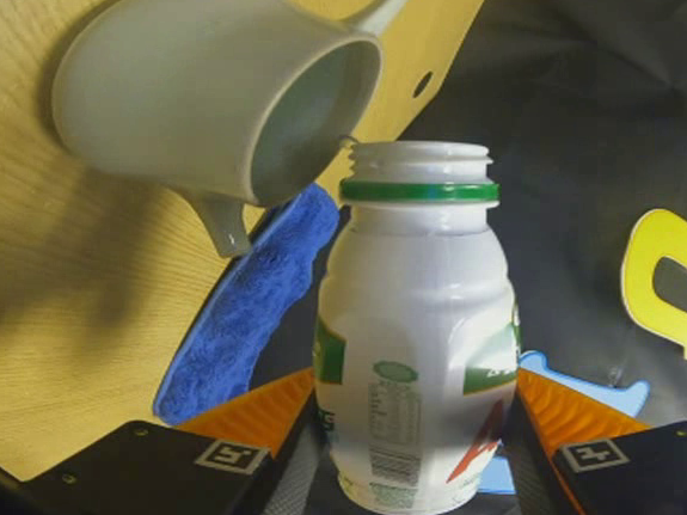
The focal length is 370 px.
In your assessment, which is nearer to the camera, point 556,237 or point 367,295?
point 367,295

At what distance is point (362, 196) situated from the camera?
0.287 ft

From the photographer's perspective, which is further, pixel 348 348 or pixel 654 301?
pixel 654 301

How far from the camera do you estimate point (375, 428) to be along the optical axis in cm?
9.4

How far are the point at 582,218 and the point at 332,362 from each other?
0.501 m

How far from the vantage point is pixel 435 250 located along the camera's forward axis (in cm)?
8.4

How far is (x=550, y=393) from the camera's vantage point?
3.93 inches

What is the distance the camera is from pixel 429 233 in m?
0.084

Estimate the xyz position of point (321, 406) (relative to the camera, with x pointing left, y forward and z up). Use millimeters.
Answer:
(8, 107, -54)

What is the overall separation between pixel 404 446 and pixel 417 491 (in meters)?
0.032

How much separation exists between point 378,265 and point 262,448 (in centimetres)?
6.2

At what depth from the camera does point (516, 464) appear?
86 millimetres

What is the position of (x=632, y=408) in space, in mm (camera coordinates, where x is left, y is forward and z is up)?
(-533, 447, -336)

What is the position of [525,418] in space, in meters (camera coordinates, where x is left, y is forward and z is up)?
(-0.055, 0.091, -0.058)

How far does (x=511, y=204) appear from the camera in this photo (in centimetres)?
47.6

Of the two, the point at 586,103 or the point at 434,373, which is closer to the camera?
the point at 434,373

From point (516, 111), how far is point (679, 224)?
0.342 meters

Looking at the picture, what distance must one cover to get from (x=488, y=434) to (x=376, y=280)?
6.9 cm

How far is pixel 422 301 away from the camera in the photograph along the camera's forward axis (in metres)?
0.083

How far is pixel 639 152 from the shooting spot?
1.257 feet

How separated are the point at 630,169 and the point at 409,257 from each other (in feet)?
1.764
